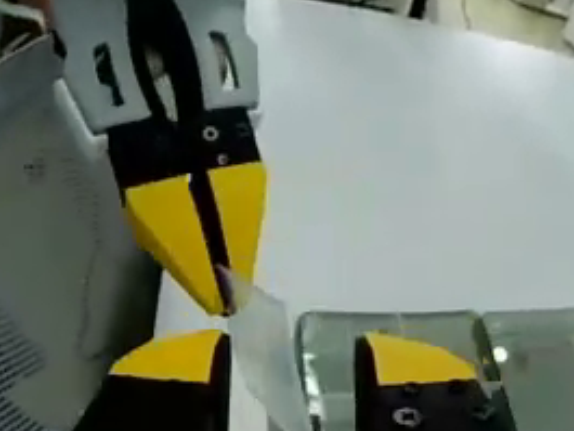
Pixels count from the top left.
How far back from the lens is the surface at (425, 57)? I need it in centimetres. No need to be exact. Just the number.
64
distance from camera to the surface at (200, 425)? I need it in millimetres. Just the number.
78
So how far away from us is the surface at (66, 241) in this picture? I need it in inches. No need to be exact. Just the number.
10
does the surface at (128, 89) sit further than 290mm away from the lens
no
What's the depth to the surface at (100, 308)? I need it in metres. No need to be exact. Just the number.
0.27
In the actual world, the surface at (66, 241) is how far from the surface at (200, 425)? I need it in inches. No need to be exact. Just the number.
8
